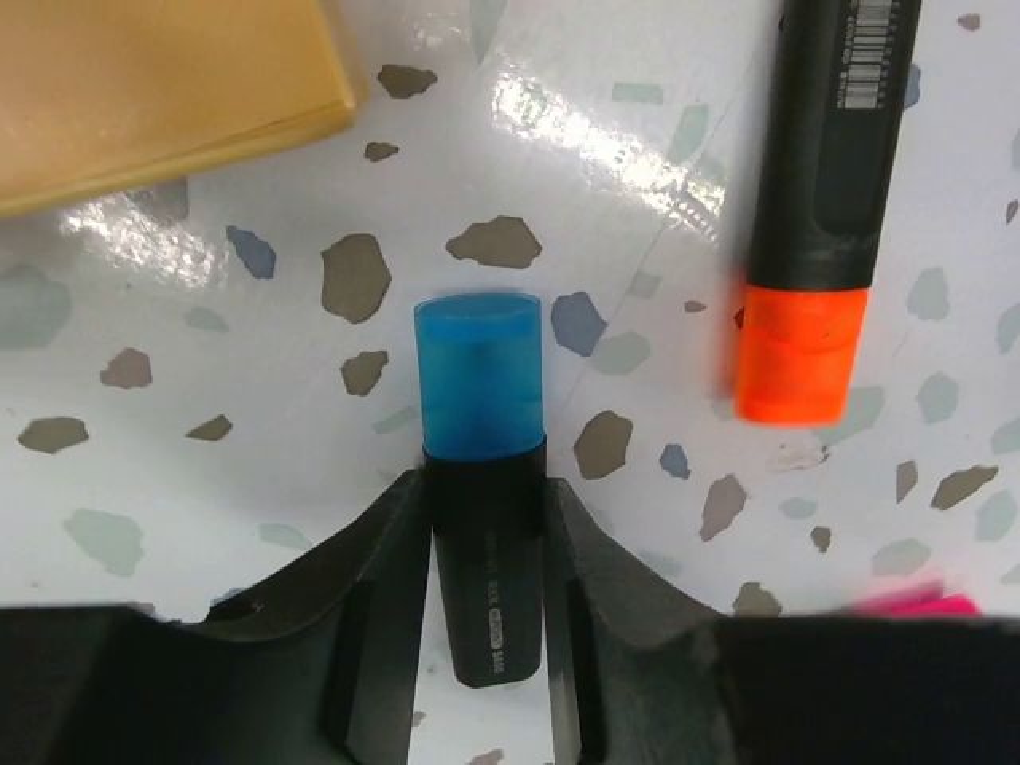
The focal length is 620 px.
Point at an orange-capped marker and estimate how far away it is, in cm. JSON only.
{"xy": [845, 48], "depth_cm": 11.3}
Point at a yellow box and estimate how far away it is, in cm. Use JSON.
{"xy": [129, 94], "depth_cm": 10.8}
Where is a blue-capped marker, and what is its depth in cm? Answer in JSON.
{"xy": [480, 341], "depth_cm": 12.1}
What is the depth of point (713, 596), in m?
0.18
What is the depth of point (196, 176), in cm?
11.8
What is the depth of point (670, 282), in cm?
14.1
